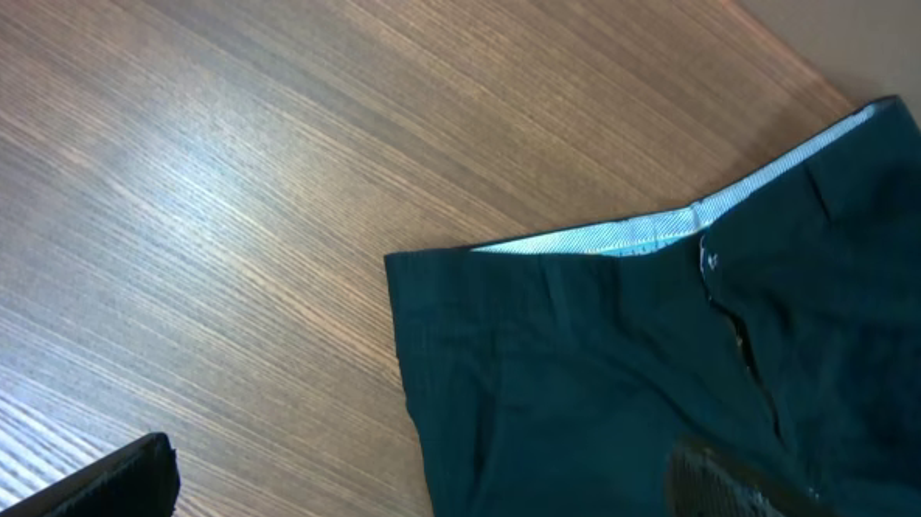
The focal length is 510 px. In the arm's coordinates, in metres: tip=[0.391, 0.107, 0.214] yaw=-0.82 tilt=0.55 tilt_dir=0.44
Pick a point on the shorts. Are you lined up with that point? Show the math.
Shorts: pixel (708, 320)
Going straight down, the gripper lands at: (355, 357)
Error right in the image: about 0.247 m
Error up in the image: about 0.025 m
Image right, in the arm's axes = (cos(yaw), sin(yaw)) = (cos(-0.82), sin(-0.82)) = (0.682, -0.731)
Image up, in the arm's axes = (-sin(yaw), cos(yaw)) = (0.731, 0.682)
Move = error right * image right + error up * image up = 0.247 * (0.682, -0.731) + 0.025 * (0.731, 0.682) = (0.187, -0.164) m
Goal = tip + move = (0.391, 0.107) + (0.187, -0.164) = (0.578, -0.057) m
Length of the move = sqrt(0.187^2 + (-0.164)^2) = 0.249 m
Lined up (within 0.02 m)? 0.249 >= 0.02, so no
